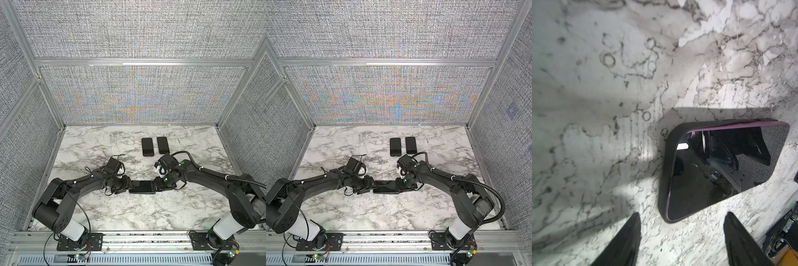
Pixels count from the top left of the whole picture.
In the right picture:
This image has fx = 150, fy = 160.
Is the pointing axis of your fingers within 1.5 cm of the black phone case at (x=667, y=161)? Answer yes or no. No.
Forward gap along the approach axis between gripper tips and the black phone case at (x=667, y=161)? The black phone case at (x=667, y=161): 1.7 cm.
